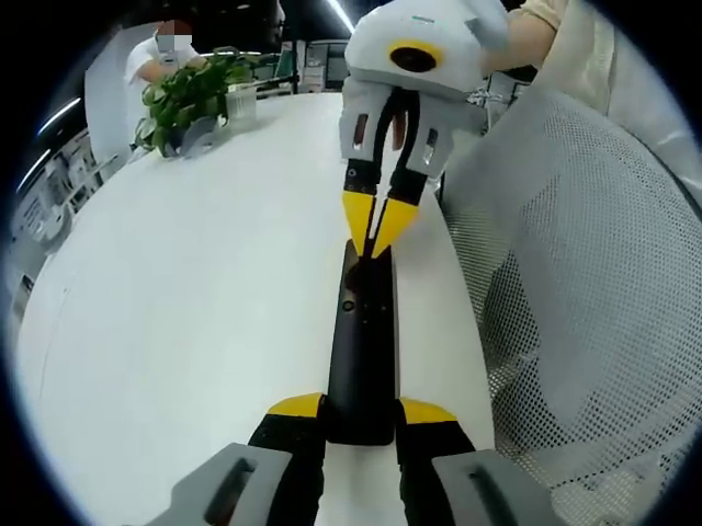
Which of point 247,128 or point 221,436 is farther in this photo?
point 247,128

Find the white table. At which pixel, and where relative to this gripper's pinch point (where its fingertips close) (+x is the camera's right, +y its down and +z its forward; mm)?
(197, 307), offset (-131, -31, 27)

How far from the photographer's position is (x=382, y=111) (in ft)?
0.395

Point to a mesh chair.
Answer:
(592, 296)

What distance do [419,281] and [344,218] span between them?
0.099m

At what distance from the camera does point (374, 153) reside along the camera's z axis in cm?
13.5

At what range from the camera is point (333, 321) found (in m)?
0.156

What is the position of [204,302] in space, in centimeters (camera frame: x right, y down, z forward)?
(-12.8, 1.6, 15.4)

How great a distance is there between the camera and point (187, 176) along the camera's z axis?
0.981ft

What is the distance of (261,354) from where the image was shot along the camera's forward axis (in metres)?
0.136

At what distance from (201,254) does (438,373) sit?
0.753 ft

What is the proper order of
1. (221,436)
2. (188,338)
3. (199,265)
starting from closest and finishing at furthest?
(221,436), (188,338), (199,265)

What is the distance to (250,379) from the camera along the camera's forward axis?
0.409 ft

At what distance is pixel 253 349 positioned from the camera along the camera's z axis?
0.452 ft

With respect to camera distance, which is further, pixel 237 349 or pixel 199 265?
pixel 199 265

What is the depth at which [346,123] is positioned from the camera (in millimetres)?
126

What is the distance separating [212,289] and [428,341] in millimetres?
173

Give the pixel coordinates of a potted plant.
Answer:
(192, 99)

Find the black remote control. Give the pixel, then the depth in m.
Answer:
(362, 351), 0.126 m

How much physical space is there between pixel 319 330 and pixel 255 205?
176 millimetres

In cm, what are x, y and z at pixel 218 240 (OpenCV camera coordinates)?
(-14.6, -4.3, 19.8)
